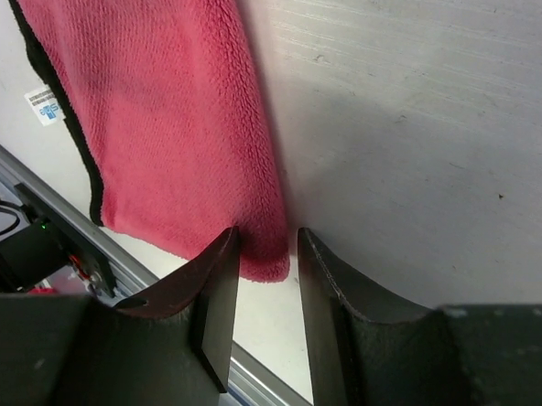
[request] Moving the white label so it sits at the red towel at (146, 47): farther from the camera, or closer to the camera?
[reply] closer
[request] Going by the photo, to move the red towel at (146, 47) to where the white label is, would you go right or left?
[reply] left
